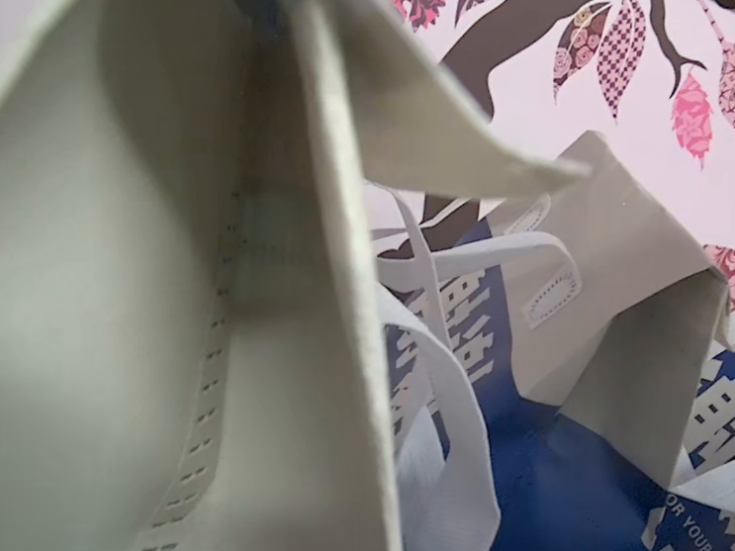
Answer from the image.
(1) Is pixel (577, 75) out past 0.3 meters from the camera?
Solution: yes
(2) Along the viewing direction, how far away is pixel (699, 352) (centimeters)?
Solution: 23.2 centimeters
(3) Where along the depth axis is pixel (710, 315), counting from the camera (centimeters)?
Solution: 22.8 centimeters
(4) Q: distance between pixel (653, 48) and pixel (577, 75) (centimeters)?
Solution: 6.6 centimeters
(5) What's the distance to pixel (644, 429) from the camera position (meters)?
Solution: 0.252 meters
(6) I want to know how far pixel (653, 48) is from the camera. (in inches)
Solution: 22.2 inches
